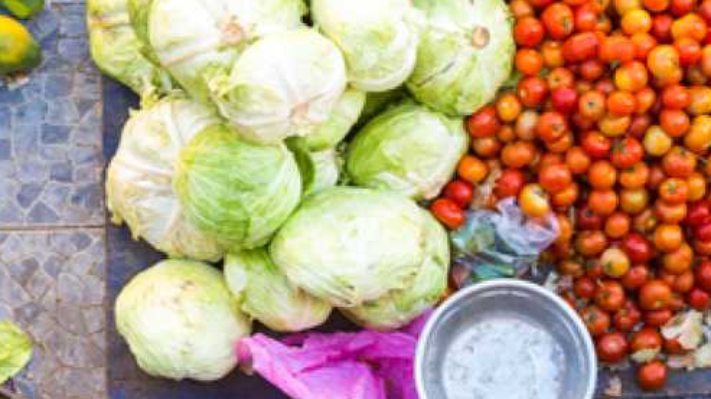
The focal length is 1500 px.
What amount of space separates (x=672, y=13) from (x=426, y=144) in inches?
25.8

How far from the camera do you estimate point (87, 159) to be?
3.70m

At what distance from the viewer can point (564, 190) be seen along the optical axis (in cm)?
350

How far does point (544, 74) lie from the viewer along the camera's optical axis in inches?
140

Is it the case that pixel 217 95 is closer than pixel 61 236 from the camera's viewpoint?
Yes

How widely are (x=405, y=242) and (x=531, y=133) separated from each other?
1.51 feet

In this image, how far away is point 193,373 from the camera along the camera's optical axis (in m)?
3.44

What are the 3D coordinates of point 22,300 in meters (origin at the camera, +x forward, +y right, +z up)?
(3.62, -0.81, -0.25)

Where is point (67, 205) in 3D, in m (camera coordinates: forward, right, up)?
(3.68, -0.71, -0.01)

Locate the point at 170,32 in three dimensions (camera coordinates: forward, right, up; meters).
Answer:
(3.17, -0.39, 0.35)

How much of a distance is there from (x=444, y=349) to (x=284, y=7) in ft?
2.77

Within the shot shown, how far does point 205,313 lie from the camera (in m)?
3.38

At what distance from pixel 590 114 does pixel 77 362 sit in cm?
134

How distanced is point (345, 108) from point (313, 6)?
0.23m

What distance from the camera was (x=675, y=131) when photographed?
137 inches

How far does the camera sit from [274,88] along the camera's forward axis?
3073mm

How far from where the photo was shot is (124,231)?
367 centimetres

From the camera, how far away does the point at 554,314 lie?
3414mm

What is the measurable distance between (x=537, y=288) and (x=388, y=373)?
438mm
